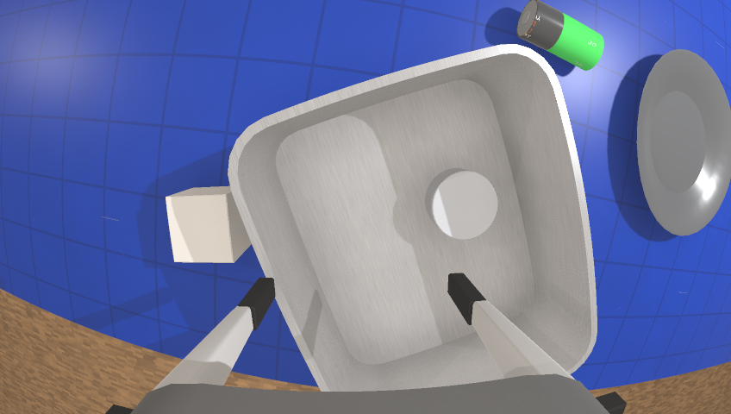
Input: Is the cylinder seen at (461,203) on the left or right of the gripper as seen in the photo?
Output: right
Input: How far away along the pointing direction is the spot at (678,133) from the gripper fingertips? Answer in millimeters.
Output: 87 millimeters
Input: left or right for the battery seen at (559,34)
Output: right
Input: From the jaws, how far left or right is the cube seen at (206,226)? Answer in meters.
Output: 0.10 meters to the left
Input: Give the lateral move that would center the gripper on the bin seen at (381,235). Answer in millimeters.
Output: 15 millimeters to the right
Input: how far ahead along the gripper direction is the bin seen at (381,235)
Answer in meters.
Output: 0.09 meters
